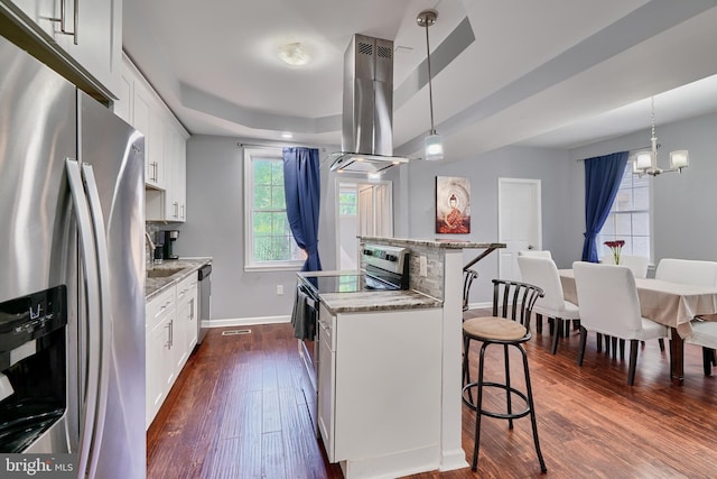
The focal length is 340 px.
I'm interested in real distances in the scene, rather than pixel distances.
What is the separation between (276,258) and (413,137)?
2.50m

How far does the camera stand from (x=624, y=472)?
179 centimetres

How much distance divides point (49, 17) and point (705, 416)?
3.96m

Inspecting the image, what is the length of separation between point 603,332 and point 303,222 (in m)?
3.53

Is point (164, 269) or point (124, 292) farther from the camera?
point (164, 269)

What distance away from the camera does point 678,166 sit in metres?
3.47

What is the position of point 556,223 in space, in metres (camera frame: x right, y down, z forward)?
(3.58, -0.28, 6.11)

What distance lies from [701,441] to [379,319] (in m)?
2.17

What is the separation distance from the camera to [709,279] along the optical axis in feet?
10.7

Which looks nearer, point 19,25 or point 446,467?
point 19,25

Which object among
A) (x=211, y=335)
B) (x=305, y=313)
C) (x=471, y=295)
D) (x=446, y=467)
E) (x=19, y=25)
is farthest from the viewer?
(x=471, y=295)

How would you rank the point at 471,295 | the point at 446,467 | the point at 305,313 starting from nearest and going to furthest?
the point at 446,467 → the point at 305,313 → the point at 471,295

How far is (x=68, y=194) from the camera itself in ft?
2.62

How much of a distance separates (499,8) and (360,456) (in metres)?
2.50

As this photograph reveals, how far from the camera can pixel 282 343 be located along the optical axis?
149 inches

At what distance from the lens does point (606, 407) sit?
245 cm

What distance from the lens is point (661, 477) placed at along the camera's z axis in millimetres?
1760

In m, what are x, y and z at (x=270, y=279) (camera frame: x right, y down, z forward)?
(-1.21, 0.55, 4.62)

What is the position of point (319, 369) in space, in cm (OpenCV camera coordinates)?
(-23, 77, 199)

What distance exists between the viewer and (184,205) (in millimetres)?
4180

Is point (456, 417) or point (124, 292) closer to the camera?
point (124, 292)

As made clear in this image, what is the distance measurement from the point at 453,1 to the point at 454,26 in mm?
293

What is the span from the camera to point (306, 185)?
15.0 ft
